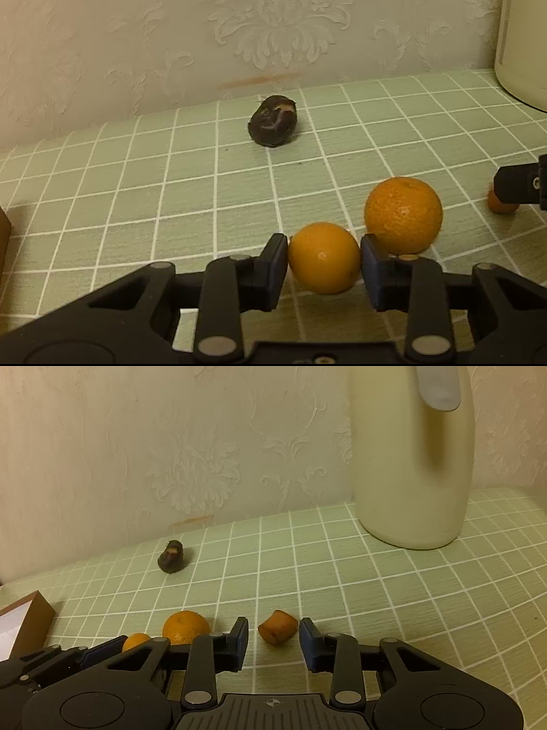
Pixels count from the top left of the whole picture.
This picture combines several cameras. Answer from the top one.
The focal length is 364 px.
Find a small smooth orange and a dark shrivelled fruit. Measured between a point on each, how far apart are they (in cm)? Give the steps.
Small smooth orange: pixel (325, 257), depth ≈ 13.4 cm
Dark shrivelled fruit: pixel (272, 128), depth ≈ 25.2 cm
Difference across the image ≈ 6.9 cm
Depth difference = 25.2 - 13.4 = 11.8 cm
Straight-line distance = √(difference across the image² + depth difference²) = √(6.9² + 11.8²) = 13.7 cm
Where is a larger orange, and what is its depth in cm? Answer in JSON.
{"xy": [403, 214], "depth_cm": 16.4}
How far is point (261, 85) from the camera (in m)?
0.348
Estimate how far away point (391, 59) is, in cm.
36.6
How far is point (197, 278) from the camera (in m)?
0.098
